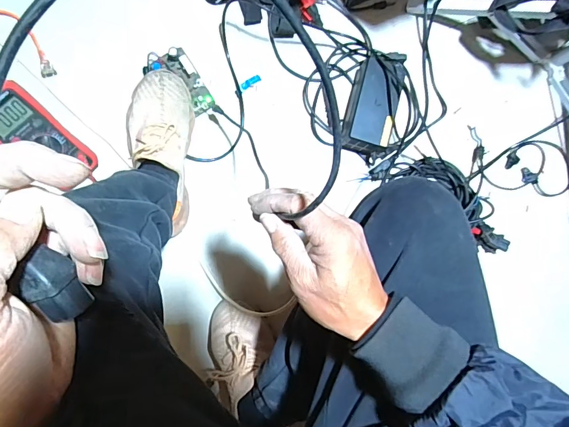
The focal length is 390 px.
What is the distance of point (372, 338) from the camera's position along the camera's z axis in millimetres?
311

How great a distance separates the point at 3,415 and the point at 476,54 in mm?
920

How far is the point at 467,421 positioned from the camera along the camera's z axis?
28.1 centimetres

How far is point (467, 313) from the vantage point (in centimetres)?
37.6

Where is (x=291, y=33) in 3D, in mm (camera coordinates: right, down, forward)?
(14, -349, 748)

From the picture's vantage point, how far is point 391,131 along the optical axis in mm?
717

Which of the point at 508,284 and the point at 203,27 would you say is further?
the point at 508,284

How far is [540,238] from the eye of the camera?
0.808 m

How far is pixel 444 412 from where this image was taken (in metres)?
0.286

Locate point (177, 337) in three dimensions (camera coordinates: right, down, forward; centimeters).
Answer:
(-20.3, 23.6, 73.4)

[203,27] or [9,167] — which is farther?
[203,27]

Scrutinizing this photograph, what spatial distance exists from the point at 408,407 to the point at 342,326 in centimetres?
8.3

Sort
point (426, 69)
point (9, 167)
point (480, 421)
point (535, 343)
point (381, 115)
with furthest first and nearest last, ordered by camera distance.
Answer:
point (535, 343) > point (426, 69) > point (381, 115) > point (480, 421) > point (9, 167)

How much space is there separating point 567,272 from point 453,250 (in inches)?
23.94

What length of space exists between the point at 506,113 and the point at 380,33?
304 mm

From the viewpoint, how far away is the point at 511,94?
792 mm

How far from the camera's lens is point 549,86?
0.789 metres

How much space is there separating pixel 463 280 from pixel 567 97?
2.035 feet

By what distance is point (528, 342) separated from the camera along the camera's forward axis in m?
0.886

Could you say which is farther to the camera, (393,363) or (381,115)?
(381,115)

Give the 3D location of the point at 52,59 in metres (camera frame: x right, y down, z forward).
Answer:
(-0.428, -0.284, 0.714)

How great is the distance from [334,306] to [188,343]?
1.674 ft

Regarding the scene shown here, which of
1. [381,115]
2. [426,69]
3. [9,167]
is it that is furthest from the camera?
[426,69]
